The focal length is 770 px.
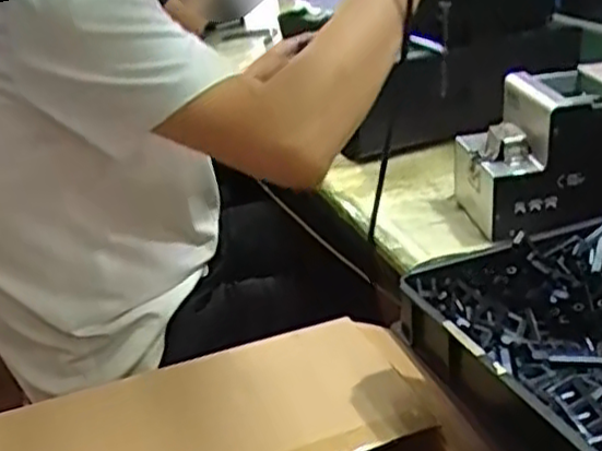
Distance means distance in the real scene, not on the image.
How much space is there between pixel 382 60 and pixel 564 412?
1.249ft

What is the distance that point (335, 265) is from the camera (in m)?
1.13

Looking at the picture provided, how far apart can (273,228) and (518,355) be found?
572mm

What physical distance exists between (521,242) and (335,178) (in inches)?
15.18

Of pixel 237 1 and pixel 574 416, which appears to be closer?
pixel 574 416

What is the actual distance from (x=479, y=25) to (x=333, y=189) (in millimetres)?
287

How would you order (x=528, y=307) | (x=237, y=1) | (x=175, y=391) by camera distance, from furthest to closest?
(x=237, y=1), (x=175, y=391), (x=528, y=307)

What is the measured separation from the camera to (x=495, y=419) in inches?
23.66

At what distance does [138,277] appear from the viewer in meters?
0.97

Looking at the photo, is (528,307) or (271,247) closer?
(528,307)

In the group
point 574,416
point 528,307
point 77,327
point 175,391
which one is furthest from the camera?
point 77,327

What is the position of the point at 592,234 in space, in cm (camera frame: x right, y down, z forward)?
(25.6, 0.8, 67.5)

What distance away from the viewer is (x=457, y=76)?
3.348ft

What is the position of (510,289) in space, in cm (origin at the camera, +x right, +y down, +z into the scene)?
(17.6, 5.4, 64.5)

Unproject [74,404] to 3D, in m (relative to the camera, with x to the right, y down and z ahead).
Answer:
(-0.197, 0.156, 0.669)

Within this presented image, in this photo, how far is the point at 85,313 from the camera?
0.94 meters

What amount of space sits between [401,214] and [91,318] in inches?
15.65

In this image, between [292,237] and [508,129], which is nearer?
[508,129]

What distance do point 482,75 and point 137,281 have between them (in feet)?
1.79

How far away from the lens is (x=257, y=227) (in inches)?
43.27

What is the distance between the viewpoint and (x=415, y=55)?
0.90 metres

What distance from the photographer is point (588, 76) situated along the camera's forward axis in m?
0.82

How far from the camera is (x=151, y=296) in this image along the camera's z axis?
3.256ft
